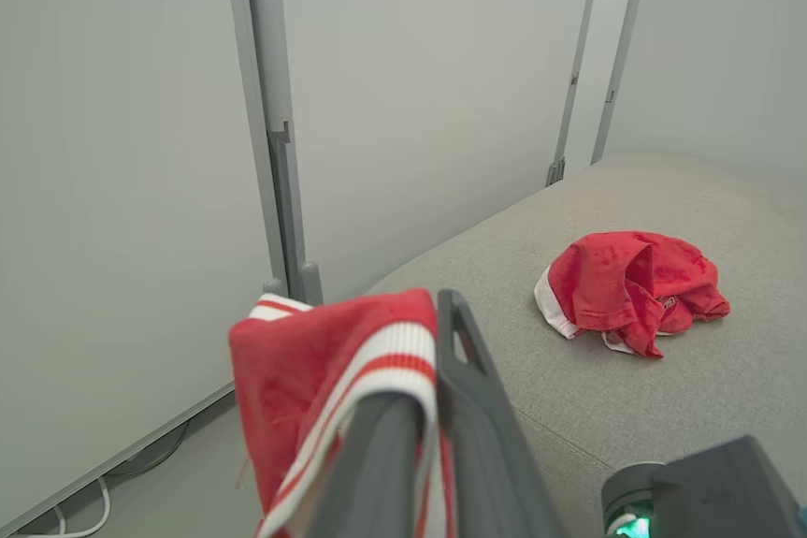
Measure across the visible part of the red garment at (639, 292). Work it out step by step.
Actual span ≈ 22.5 cm
Edge pixels: (544, 271), (729, 312)
Apparent span = √((729 − 544)² + (312 − 271)²) = 189 px
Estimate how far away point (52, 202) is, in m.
0.506
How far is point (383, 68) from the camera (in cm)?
83.3
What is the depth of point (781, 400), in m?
0.459
